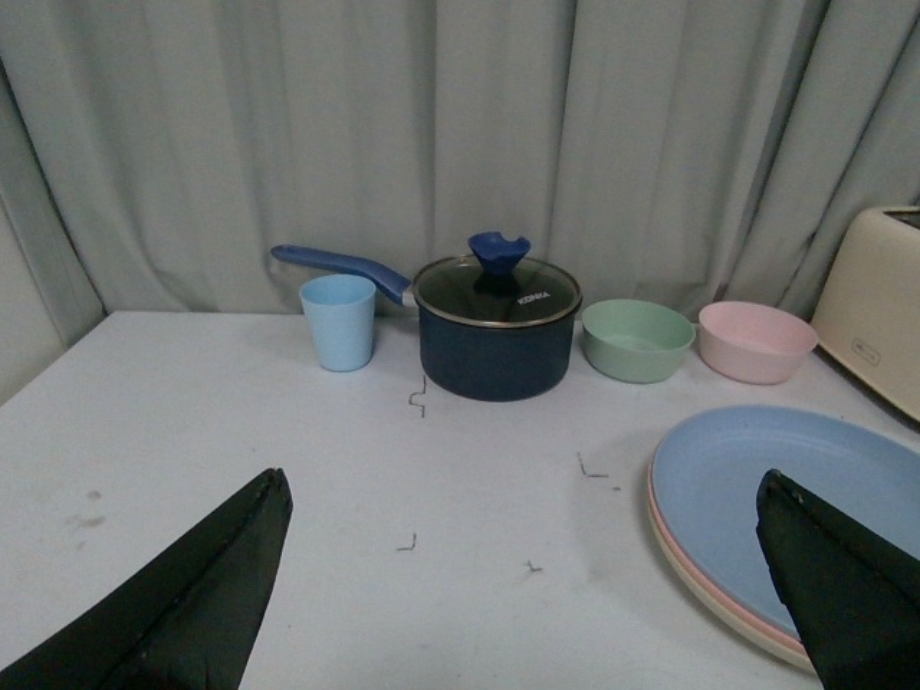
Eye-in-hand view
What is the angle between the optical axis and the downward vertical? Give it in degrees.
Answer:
60°
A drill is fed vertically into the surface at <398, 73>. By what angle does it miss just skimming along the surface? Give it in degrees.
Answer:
3°
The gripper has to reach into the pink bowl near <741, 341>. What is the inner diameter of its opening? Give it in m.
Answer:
0.107m
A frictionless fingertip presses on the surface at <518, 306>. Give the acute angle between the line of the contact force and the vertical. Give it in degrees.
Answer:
7°
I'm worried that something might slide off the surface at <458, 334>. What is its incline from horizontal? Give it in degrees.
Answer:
81°
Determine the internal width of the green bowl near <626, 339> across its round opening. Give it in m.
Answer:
0.108m
